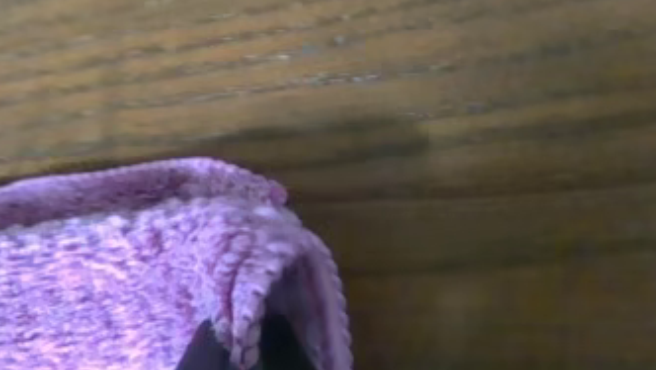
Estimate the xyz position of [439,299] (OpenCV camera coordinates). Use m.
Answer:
(0.017, 0.018, 0.108)

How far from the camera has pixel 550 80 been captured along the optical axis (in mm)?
105

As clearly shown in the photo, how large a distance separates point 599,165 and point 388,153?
3.2cm

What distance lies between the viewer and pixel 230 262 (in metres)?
0.096

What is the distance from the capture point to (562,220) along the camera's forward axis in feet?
0.339

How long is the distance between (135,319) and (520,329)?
65 millimetres

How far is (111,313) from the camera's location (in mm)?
118

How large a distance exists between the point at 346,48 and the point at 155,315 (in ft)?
0.194

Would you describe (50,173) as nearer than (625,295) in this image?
No

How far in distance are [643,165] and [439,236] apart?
1.22 inches

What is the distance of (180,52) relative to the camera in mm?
126

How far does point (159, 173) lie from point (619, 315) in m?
0.080

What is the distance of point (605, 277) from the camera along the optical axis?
0.101m

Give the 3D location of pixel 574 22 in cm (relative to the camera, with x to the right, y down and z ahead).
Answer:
(3.8, -2.5, 10.4)

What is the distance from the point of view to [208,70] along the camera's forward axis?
123 millimetres

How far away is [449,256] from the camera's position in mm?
108

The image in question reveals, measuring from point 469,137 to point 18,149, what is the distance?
0.317ft

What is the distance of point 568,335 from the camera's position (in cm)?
10.2

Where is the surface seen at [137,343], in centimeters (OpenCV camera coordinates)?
(-3.5, 2.9, 11.7)

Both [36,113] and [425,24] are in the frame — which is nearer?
[425,24]

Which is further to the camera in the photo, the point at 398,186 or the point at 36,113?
the point at 36,113
